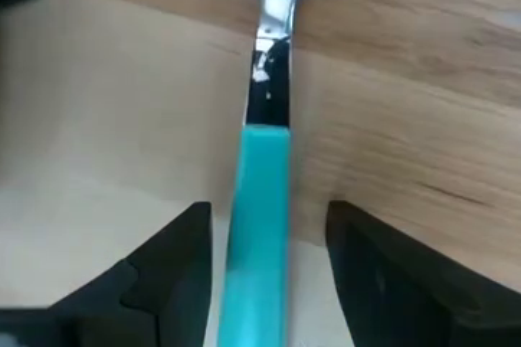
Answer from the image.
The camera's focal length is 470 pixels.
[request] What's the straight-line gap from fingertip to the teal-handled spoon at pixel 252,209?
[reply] About 0.007 m straight-line.
